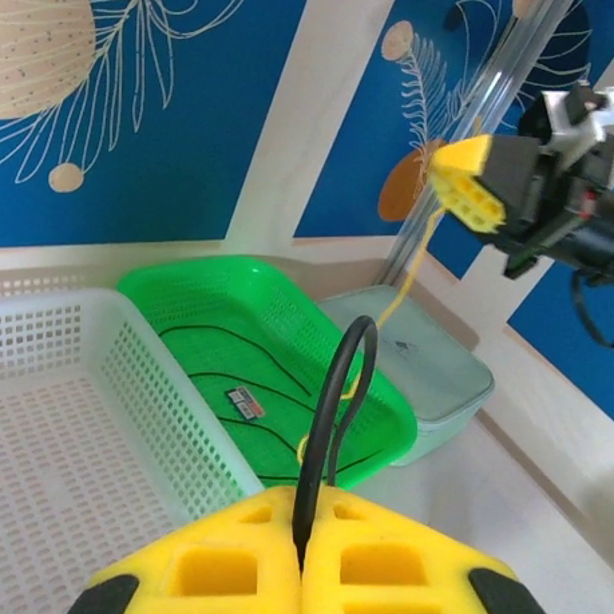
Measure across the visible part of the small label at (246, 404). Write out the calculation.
Real size ≈ 5.1 cm
Edges: (234, 388), (257, 418)
Size in pixels = √((257 − 234)² + (418 − 388)²) = 38 px
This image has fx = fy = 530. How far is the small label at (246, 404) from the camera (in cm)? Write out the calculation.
Depth = focal length × real size / size in pixels = 530 × 5.1 / 38 = 71.1 cm
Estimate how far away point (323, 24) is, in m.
0.60
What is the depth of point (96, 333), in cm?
61.9
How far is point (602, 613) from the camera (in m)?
0.65
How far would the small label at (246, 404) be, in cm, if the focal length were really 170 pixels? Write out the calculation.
Depth = focal length × real size / size in pixels = 170 × 5.1 / 38 = 22.8 cm
